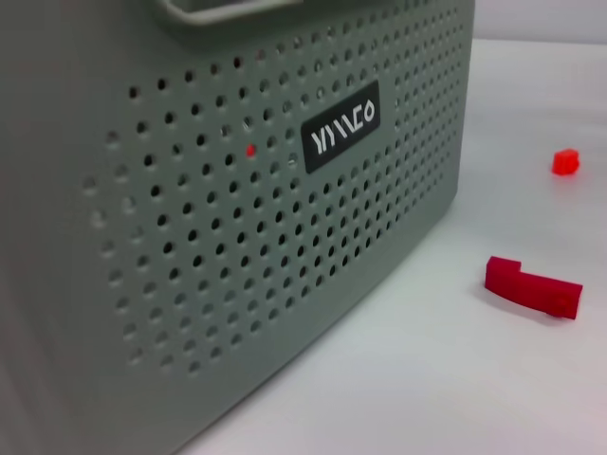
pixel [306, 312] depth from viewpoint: 0.26 metres.
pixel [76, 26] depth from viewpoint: 0.15 metres.
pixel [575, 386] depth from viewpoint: 0.25 metres.
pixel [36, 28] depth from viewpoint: 0.14 metres.
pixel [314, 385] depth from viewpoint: 0.26 metres.
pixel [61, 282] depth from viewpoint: 0.17 metres.
